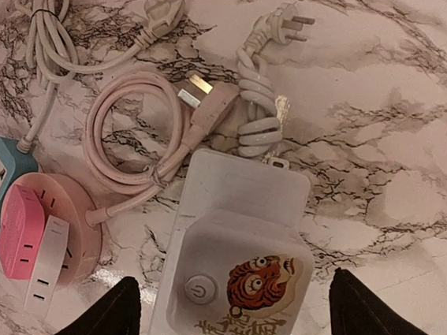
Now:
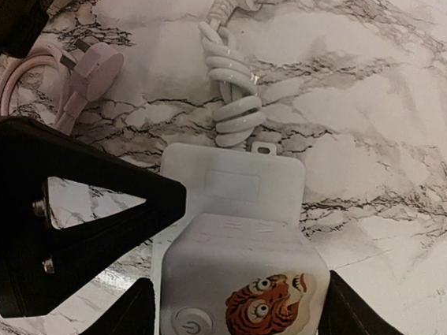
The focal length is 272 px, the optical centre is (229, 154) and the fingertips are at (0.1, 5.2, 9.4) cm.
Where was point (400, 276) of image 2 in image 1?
out of view
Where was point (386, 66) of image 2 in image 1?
[445, 111]
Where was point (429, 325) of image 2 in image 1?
out of view
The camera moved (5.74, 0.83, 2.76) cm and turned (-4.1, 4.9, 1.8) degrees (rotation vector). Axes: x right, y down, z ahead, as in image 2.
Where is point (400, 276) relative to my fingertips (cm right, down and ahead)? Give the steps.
In image 1: out of view, so can't triangulate
Estimated depth: about 16.9 cm
Right of the camera: about 13.4 cm
Down from the camera: about 9.5 cm
From the fingertips = (right, down, depth) - fingertips = (13.4, 9.5, 16.9) - (0.1, 5.2, 9.4) = (13.3, 4.3, 7.5) cm
If I closed now, would that point be between the fingertips? no
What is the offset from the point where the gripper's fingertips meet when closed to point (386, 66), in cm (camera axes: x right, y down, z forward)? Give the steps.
In image 1: (445, 111)
Lens distortion: too large to triangulate
Estimated depth: about 17.6 cm
Right of the camera: about 11.9 cm
Down from the camera: about -6.6 cm
From the fingertips = (right, down, depth) - fingertips = (11.9, -6.6, 17.6) - (0.1, 5.2, 9.4) = (11.8, -11.8, 8.2) cm
If I closed now, would that point be between the fingertips? no
